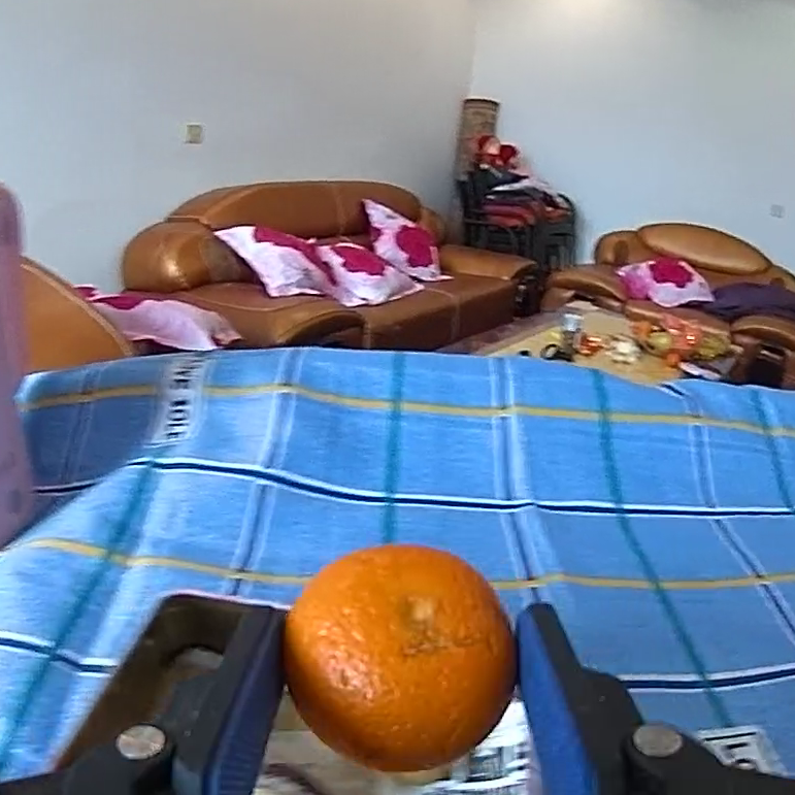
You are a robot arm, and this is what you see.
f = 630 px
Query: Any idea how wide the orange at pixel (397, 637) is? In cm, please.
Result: 4.1 centimeters.
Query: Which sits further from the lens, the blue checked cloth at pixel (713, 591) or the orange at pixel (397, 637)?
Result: The blue checked cloth.
